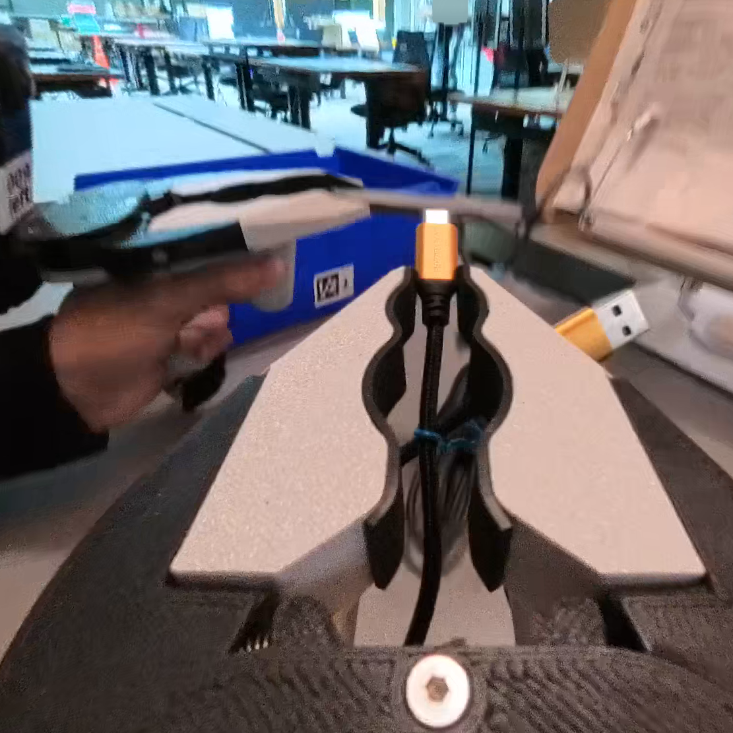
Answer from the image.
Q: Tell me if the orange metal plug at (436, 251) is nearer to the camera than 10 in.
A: Yes.
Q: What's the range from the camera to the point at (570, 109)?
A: 403 mm, roughly.
